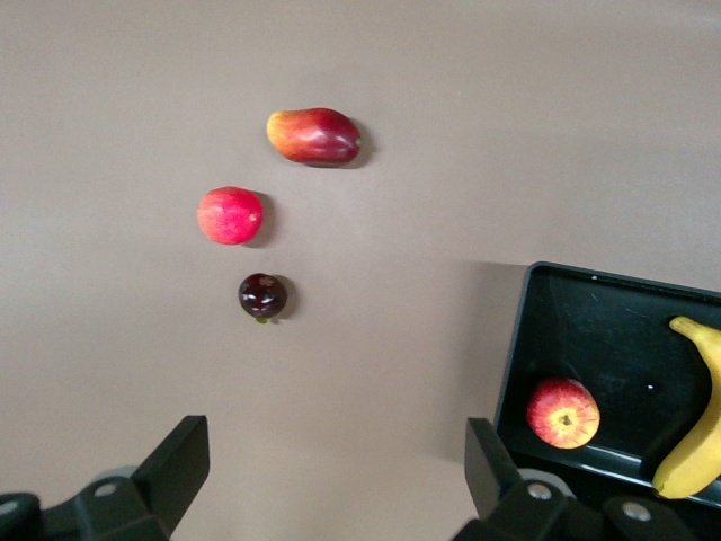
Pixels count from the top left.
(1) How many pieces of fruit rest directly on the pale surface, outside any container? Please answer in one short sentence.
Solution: Three pieces of fruit rest directly on the pale surface.
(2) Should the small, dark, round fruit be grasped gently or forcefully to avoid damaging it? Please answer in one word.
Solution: Gently
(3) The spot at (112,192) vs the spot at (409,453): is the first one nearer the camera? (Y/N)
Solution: N
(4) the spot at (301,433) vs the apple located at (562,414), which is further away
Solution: The spot at (301,433) is more distant.
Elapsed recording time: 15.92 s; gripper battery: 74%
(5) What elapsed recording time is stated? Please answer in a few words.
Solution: 15.92 seconds
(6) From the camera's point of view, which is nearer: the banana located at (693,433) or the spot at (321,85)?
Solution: Looks like the banana located at (693,433).
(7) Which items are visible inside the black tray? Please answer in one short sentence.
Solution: The black tray holds a red and yellow apple and a yellow banana.
